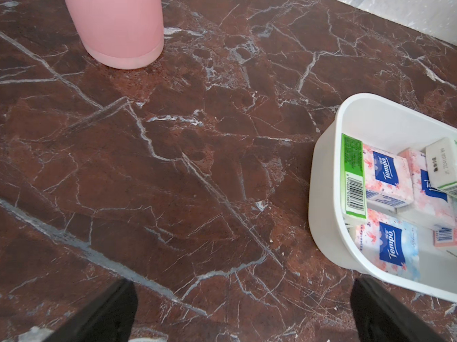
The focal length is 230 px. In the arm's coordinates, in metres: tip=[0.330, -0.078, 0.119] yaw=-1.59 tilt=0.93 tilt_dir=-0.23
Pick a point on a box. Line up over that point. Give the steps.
Box: pixel (324, 170)
Where the gripper would land: (207, 281)
Gap right in the image ≈ 0.094 m
Gap up in the image ≈ 0.086 m
Image right, in the arm's axes = (cos(yaw), sin(yaw)) = (cos(-1.59), sin(-1.59)) = (-0.019, -1.000)
Image up, in the arm's axes = (-sin(yaw), cos(yaw)) = (1.000, -0.019)
Move = gap right · image right + gap up · image up = 0.094 · (-0.019, -1.000) + 0.086 · (1.000, -0.019) = (0.084, -0.096) m
Target = tip + move = (0.330, -0.078) + (0.084, -0.096) = (0.414, -0.174) m
Distance to move = √(0.084² + (-0.096)²) = 0.128 m
Lined up to begin with (within 0.02 m)? 0.128 ≥ 0.02, so no
